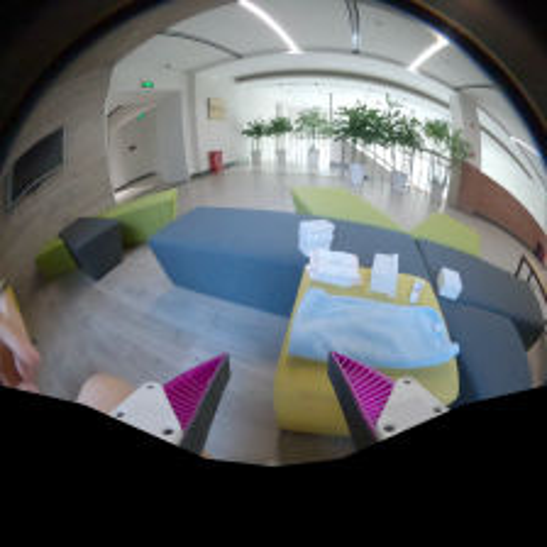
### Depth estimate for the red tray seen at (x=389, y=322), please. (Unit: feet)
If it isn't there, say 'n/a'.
n/a

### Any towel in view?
yes

